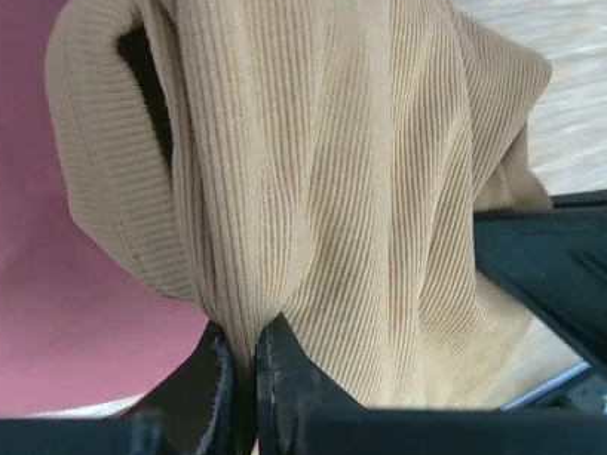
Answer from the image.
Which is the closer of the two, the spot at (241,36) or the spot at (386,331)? the spot at (241,36)
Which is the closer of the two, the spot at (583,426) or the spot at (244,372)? the spot at (583,426)
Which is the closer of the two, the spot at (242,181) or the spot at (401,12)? the spot at (242,181)
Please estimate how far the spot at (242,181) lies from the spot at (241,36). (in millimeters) 28 mm
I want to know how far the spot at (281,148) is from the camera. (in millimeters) 125 mm
